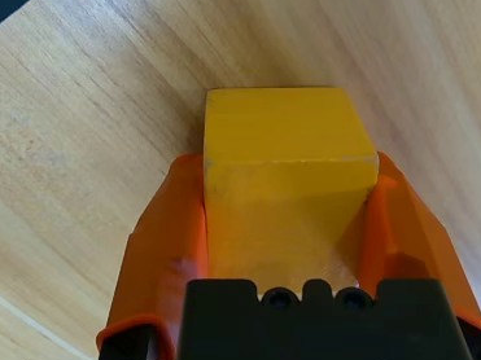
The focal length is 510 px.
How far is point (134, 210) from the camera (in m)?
0.158
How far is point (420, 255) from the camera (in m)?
0.099
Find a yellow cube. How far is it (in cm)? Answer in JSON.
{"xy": [289, 152], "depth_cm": 11.3}
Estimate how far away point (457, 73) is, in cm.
14.7
